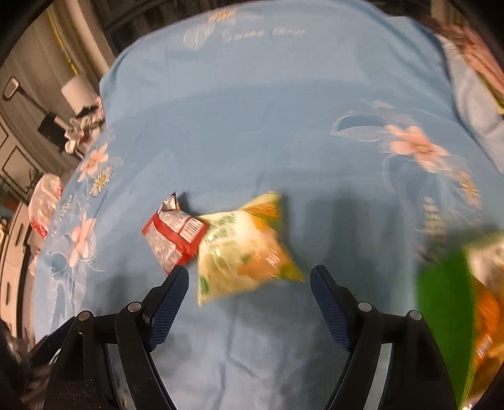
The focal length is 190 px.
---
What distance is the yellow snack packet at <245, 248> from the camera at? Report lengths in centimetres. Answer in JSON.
{"result_cm": 14.1}

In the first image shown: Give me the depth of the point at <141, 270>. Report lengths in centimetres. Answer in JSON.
{"result_cm": 17.7}

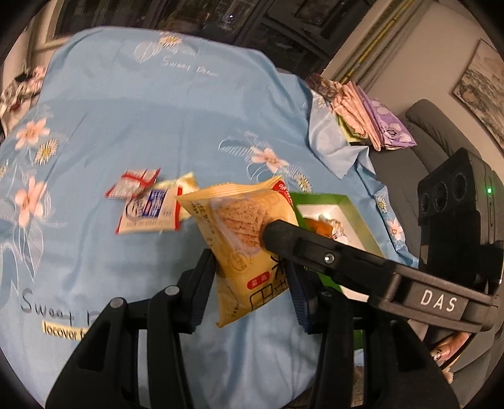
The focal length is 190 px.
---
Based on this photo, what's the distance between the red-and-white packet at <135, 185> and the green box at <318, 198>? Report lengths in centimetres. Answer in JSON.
{"result_cm": 31.8}

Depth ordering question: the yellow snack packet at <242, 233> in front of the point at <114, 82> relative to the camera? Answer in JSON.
{"result": true}

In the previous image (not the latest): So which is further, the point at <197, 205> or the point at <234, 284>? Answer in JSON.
{"result": "point at <197, 205>"}

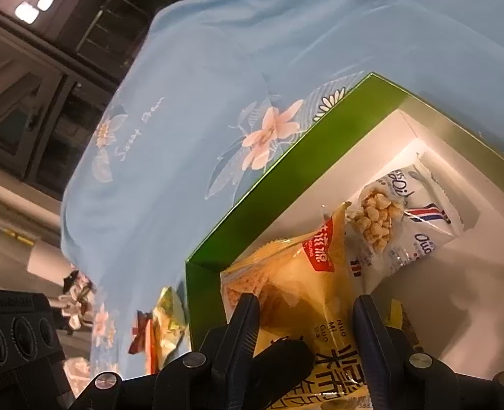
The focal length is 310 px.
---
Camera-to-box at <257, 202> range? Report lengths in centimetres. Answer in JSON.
{"result_cm": 21.8}

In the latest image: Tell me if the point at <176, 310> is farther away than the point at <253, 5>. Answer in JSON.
{"result": false}

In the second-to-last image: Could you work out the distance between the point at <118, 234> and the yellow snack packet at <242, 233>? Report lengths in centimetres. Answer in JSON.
{"result_cm": 20.2}

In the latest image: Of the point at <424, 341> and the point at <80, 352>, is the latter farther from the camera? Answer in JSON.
{"result": true}

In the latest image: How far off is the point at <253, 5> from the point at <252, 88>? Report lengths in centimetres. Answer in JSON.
{"result_cm": 15.2}

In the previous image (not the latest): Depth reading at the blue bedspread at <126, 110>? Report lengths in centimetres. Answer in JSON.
{"result_cm": 35.2}

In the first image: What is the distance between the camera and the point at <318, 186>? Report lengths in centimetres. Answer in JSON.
{"result_cm": 18.4}

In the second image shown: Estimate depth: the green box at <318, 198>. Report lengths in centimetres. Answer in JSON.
{"result_cm": 36.3}

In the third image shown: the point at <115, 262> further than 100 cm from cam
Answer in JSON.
{"result": false}

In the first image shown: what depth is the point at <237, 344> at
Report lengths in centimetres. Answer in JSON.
{"result_cm": 12.8}

